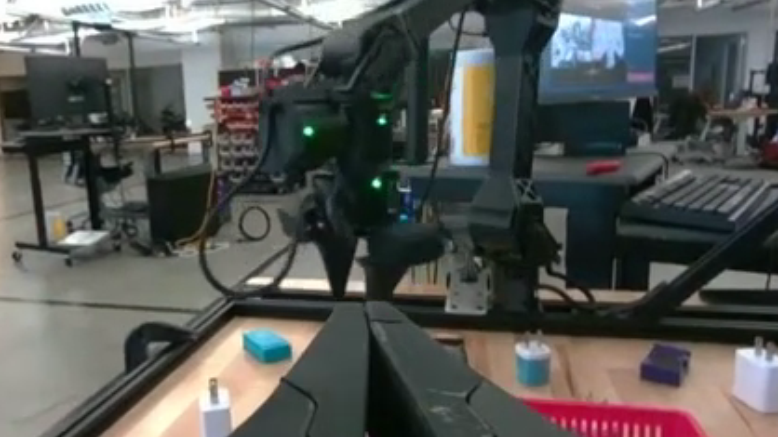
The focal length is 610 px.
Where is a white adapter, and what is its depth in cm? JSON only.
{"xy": [760, 367], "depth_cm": 52.1}
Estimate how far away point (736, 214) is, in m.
0.880
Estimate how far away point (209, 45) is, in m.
5.186
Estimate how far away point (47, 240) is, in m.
4.154
